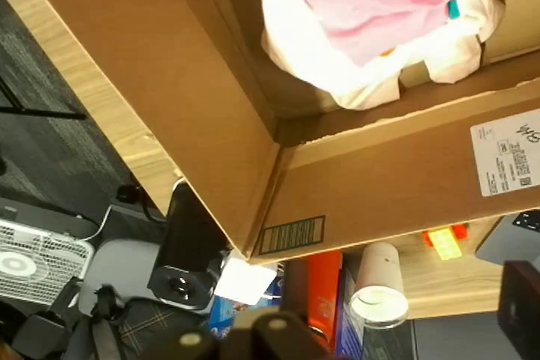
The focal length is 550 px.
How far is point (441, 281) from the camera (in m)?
1.007
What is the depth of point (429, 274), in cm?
99.7
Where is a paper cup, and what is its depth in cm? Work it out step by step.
Pixel: (380, 302)
Edges: (373, 327), (395, 248)
Apparent size = √((395 - 373)² + (327 - 248)²) = 82 px
True size ≈ 14.1 cm
Depth = focal length × true size / apparent size = 550 × 14.1 / 82 = 94.6 cm
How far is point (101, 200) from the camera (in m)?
2.086
